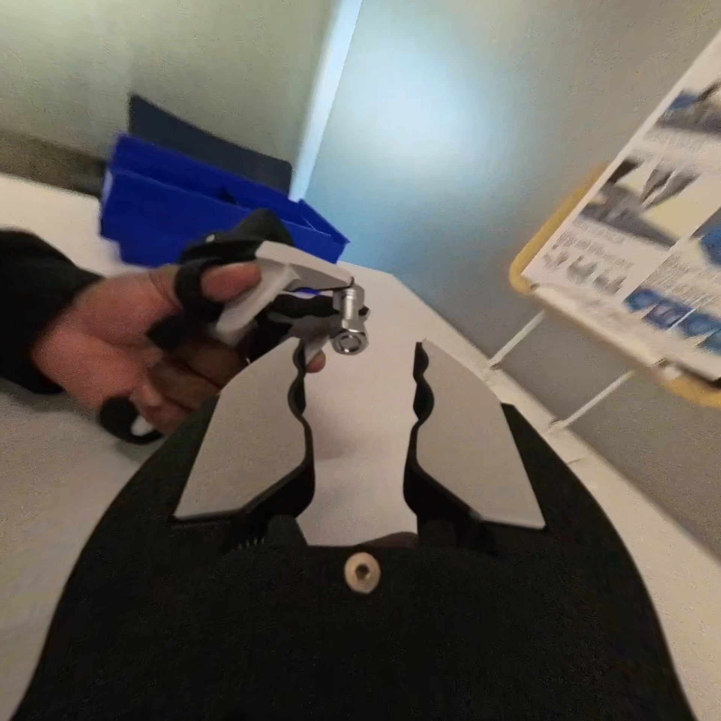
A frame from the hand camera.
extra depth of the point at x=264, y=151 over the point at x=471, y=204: 50.8 centimetres.
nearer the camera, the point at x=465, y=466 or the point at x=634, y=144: The point at x=465, y=466.
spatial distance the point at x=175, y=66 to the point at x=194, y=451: 137.6 centimetres.
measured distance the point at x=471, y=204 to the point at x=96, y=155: 116.8 centimetres.
